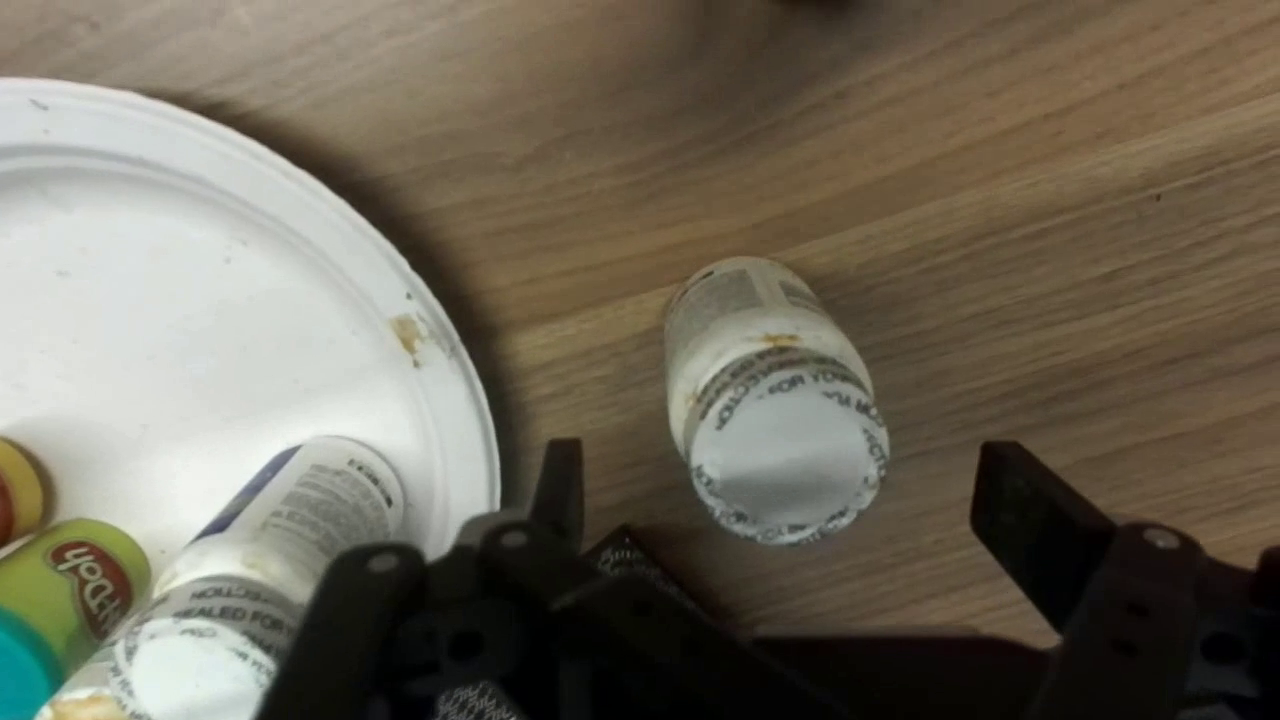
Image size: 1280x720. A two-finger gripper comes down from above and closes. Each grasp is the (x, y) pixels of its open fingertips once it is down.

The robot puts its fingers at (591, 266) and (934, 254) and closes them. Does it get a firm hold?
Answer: No

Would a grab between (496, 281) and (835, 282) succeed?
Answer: No

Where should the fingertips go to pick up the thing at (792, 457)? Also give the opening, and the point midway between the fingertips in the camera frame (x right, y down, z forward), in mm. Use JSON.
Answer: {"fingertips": [[628, 436], [901, 342]], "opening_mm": 67, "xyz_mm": [27, 6, 172]}

